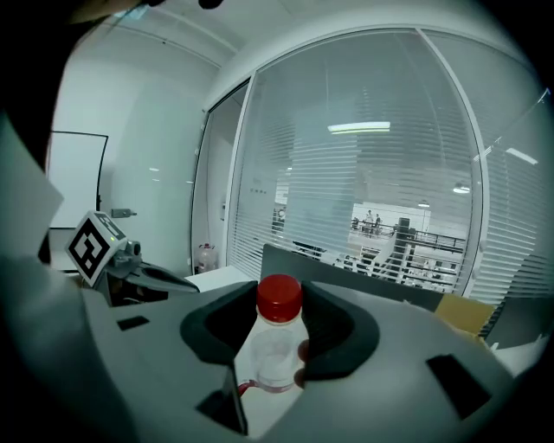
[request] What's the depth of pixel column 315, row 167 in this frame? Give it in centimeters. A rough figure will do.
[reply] About 56 centimeters
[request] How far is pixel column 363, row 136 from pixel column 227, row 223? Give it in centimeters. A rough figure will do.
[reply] About 91 centimeters
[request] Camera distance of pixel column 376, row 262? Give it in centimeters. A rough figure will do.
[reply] About 41 centimeters
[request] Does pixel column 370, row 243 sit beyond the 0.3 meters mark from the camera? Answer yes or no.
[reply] Yes
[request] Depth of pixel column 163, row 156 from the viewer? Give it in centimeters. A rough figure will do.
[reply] About 106 centimeters
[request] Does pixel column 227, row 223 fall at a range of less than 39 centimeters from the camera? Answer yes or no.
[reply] No
